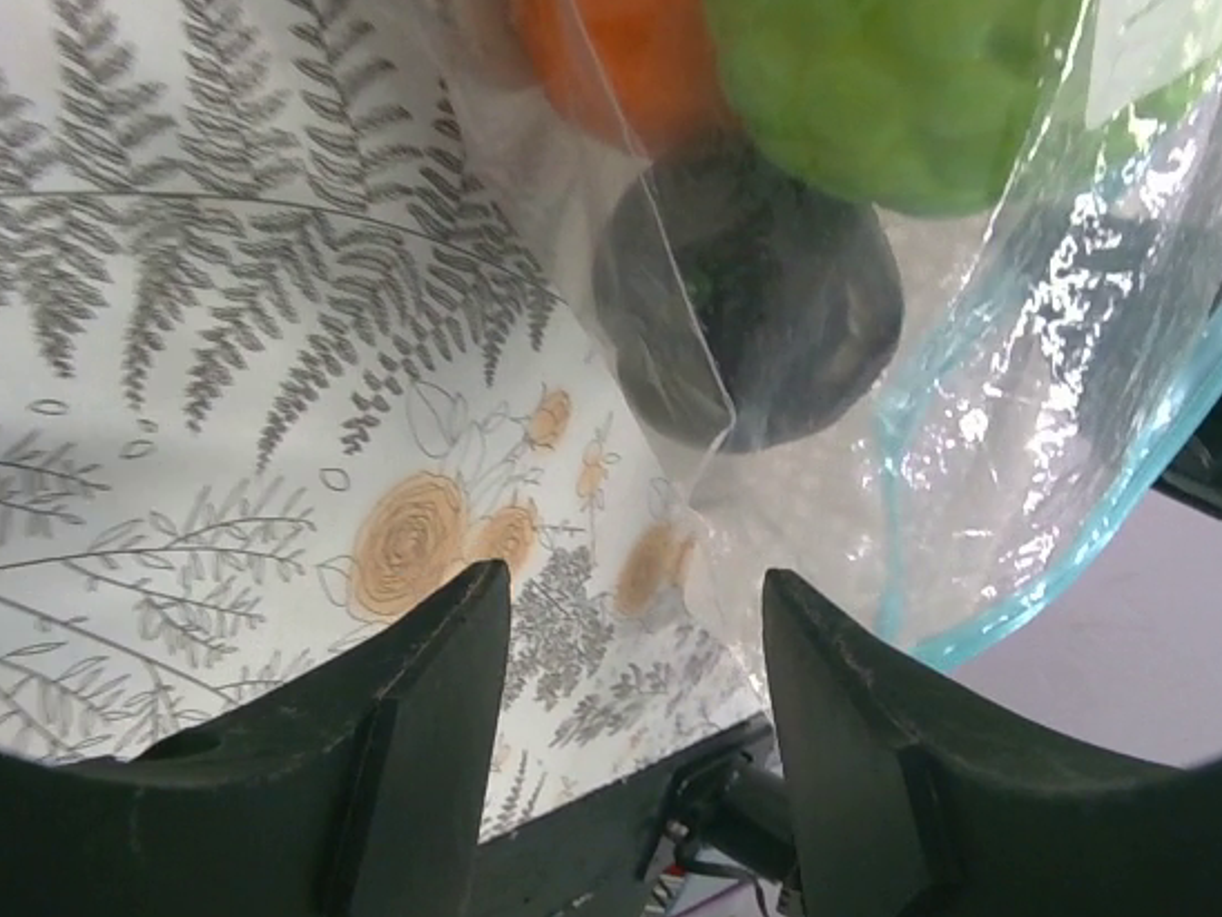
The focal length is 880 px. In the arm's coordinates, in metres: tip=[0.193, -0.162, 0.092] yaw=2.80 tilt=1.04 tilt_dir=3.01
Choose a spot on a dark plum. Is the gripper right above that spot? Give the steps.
Dark plum: pixel (759, 302)
Where the gripper would land: (313, 440)
Error right in the image: about 0.033 m
Error up in the image: about 0.039 m
Image right, in the arm's axes = (cos(yaw), sin(yaw)) = (cos(2.80), sin(2.80)) = (-0.942, 0.335)
Image up, in the arm's axes = (-sin(yaw), cos(yaw)) = (-0.335, -0.942)
Move = error right * image right + error up * image up = 0.033 * (-0.942, 0.335) + 0.039 * (-0.335, -0.942) = (-0.044, -0.026) m
Goal = tip + move = (0.193, -0.162) + (-0.044, -0.026) = (0.149, -0.188) m
Length of the move = sqrt((-0.044)^2 + (-0.026)^2) = 0.051 m
Lined up (within 0.02 m)? 0.051 >= 0.02, so no
